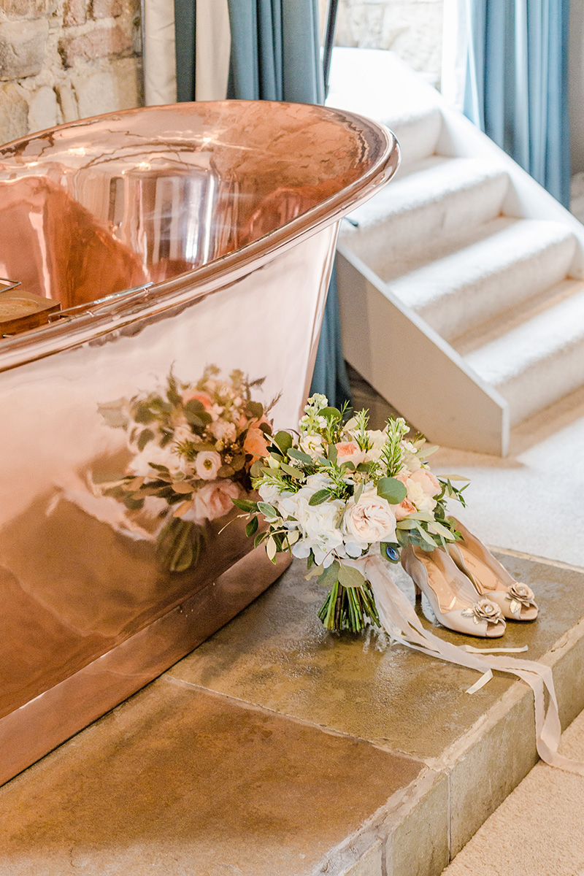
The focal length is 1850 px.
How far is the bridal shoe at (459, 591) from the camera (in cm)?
299.3
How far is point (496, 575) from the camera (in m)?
3.03
